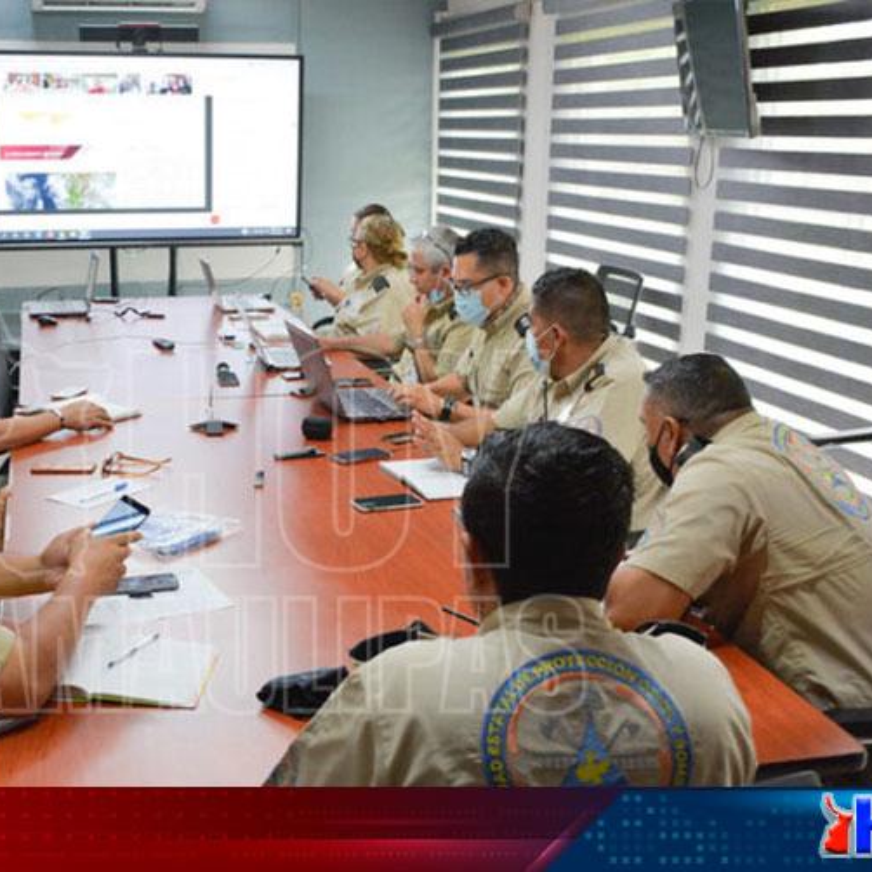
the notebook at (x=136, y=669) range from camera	1.80 metres
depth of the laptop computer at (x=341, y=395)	3.28 metres
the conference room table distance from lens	2.18 metres
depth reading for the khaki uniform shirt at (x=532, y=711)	1.39 metres
